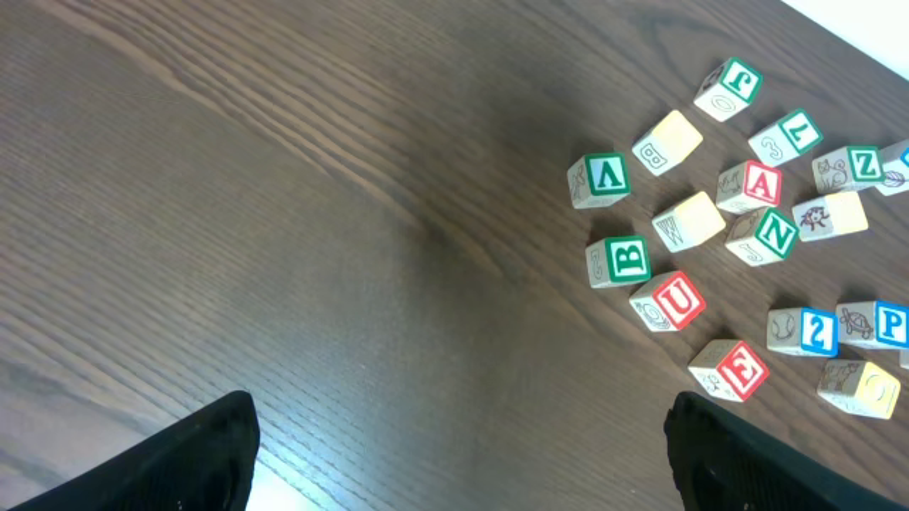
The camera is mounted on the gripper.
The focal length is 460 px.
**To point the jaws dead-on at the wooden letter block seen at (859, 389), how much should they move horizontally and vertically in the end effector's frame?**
Right 27.9cm, down 15.0cm

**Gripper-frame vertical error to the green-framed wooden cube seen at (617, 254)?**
Down 6.1cm

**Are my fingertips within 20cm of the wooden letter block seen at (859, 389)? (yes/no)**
No

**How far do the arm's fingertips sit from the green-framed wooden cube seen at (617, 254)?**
23.8cm

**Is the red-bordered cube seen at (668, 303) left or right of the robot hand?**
Right

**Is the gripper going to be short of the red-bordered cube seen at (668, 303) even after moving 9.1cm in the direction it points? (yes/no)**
Yes

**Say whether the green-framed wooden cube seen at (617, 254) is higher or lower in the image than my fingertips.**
Higher

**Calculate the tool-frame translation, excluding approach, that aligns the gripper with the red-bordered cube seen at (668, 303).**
Right 14.0cm, down 9.0cm

